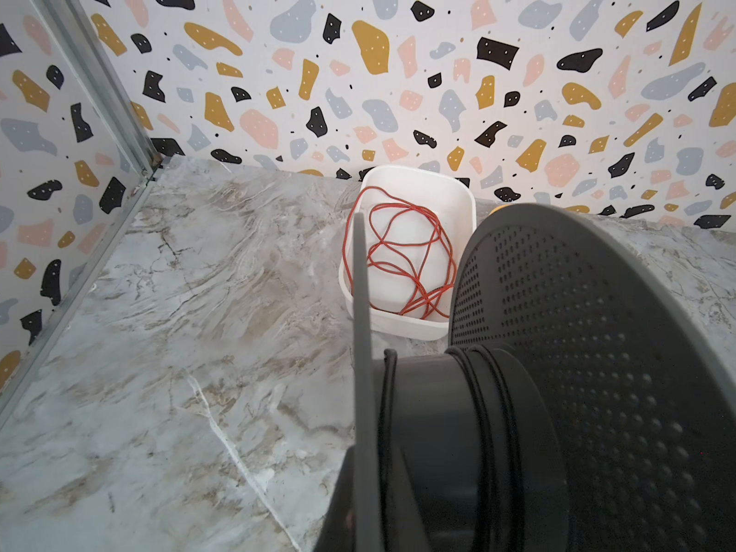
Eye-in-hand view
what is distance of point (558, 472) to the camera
9.2 centimeters
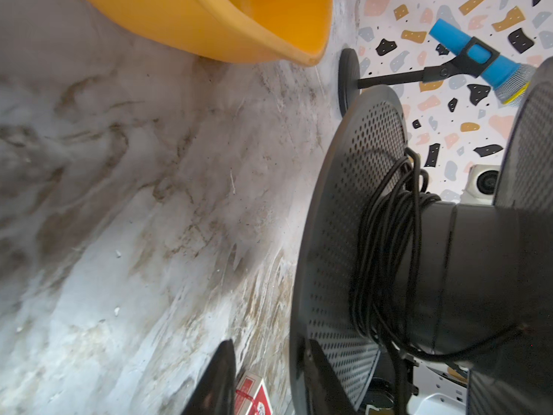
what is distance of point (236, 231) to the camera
20.7 centimeters
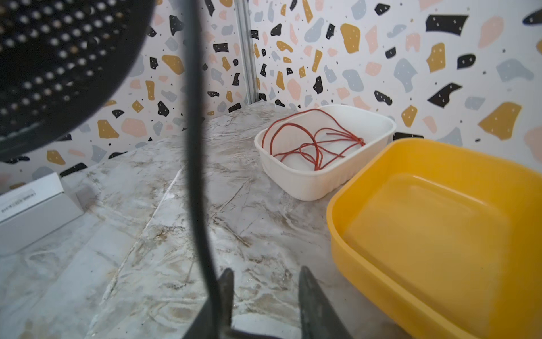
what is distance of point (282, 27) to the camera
53.3 centimeters
